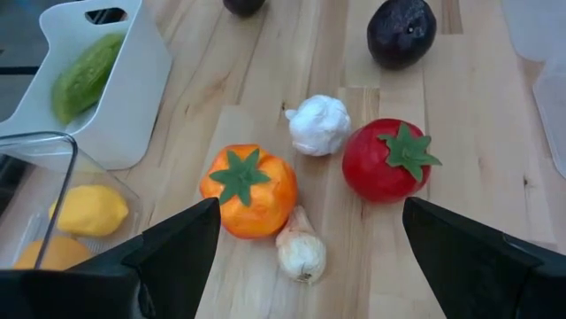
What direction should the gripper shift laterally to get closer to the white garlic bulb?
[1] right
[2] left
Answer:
[1] right
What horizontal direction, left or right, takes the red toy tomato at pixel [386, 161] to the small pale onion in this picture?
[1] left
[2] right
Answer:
[1] left
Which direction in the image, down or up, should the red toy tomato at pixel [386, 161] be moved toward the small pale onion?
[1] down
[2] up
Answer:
[1] down
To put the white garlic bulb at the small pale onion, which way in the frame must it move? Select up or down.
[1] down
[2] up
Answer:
[1] down
